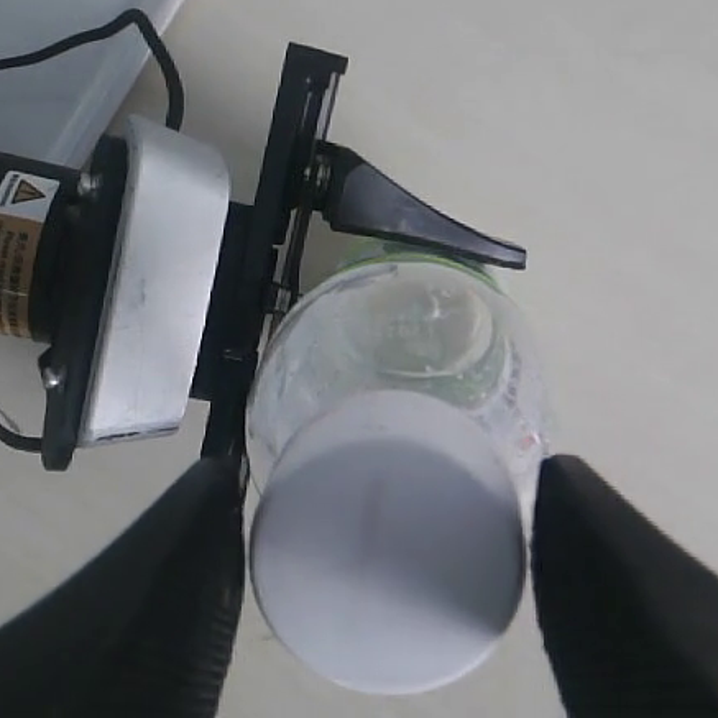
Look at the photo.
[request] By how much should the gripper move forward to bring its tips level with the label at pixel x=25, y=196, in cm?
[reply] 13.3 cm
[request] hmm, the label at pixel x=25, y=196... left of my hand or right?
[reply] left
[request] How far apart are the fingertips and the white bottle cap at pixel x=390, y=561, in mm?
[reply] 11 mm
